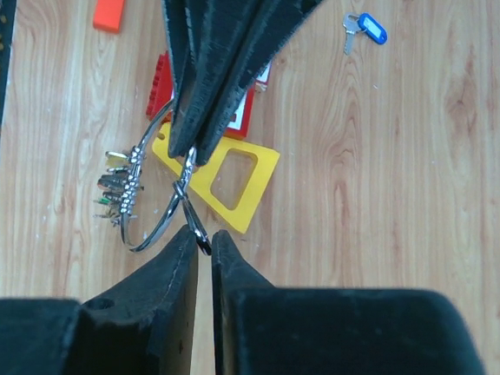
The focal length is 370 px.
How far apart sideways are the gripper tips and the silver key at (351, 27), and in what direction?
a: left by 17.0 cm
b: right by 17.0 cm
b
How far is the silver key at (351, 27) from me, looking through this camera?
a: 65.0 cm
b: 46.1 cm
b
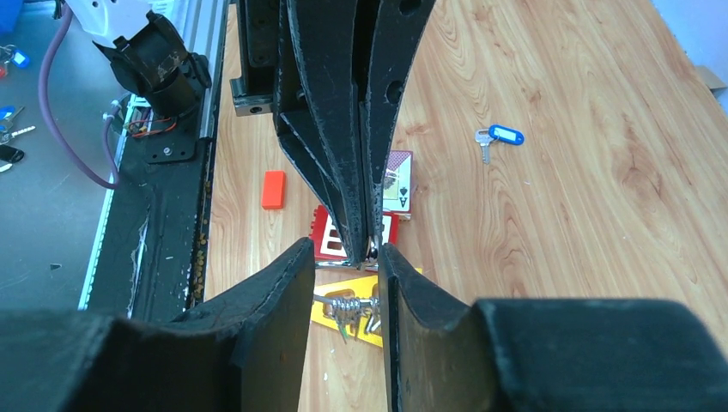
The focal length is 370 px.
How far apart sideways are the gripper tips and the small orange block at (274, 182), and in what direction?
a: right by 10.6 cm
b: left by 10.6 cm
b
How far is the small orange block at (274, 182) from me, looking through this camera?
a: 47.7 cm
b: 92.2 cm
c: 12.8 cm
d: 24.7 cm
a
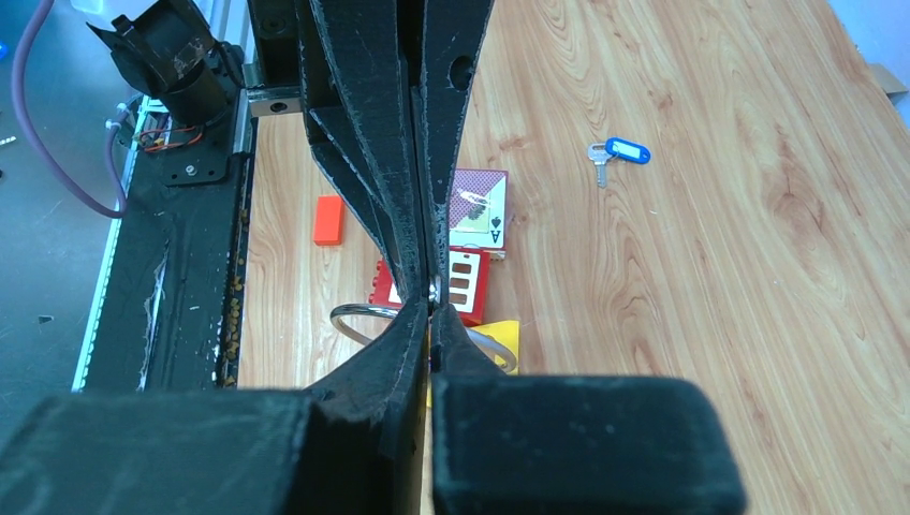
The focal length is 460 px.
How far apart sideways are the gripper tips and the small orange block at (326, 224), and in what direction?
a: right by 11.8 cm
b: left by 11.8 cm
b
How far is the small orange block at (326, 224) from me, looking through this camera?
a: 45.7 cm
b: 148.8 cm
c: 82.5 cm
a
